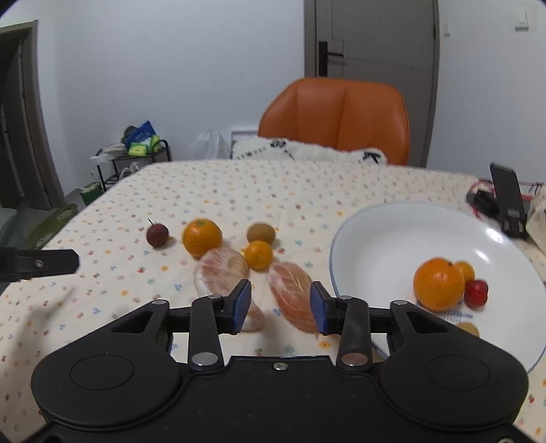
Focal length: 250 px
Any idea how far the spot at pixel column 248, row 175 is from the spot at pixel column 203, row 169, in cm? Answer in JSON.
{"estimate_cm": 9.6}
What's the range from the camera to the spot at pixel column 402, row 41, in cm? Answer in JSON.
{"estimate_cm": 115.9}
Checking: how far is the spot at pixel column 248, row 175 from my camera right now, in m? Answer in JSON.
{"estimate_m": 0.415}
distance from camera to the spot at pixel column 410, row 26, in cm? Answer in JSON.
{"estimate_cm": 108.2}
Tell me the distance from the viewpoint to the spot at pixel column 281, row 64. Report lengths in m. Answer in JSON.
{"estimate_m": 1.374}
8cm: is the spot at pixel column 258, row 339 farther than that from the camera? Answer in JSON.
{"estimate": true}
